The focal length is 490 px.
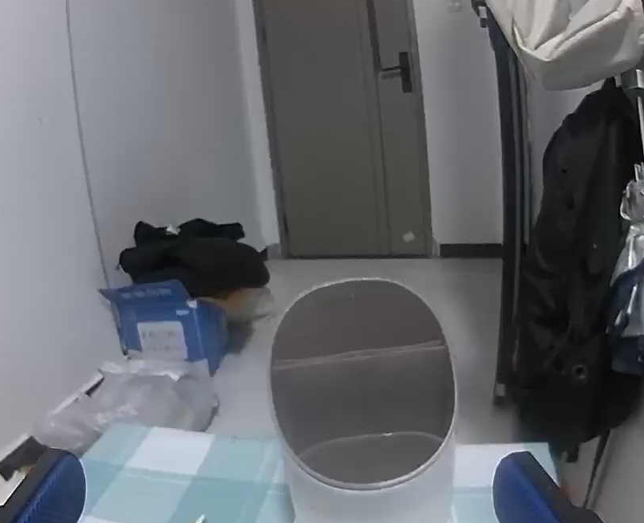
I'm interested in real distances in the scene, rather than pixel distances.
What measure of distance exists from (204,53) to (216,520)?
217.3 centimetres

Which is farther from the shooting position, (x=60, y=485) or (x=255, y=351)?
(x=255, y=351)

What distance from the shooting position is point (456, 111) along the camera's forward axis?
2381 mm

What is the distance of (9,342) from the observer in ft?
3.341

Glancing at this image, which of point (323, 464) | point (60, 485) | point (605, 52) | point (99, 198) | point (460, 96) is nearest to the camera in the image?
point (60, 485)

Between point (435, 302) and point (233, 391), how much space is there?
934 millimetres

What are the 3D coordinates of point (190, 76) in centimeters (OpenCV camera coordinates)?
(-55.5, -81.5, 197.8)

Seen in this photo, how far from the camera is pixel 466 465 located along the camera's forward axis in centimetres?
37.9

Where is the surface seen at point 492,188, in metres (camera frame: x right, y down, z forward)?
(0.884, -0.389, 2.436)

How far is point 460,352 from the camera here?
1496mm

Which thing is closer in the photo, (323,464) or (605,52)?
(323,464)

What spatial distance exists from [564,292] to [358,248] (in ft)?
7.252

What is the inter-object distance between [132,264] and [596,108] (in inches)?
49.50

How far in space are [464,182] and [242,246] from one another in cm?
136.4

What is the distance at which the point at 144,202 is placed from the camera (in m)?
1.647

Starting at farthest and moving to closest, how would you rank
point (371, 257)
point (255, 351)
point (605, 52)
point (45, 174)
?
point (371, 257), point (255, 351), point (45, 174), point (605, 52)

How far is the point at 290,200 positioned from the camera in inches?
108.85

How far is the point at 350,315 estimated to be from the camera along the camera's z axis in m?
0.317

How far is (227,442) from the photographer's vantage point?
441 mm

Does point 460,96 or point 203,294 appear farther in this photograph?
point 460,96

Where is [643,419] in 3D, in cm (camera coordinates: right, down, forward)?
(41.5, 18.8, 50.7)

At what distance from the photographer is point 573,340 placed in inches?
20.61

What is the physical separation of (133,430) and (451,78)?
2339 mm
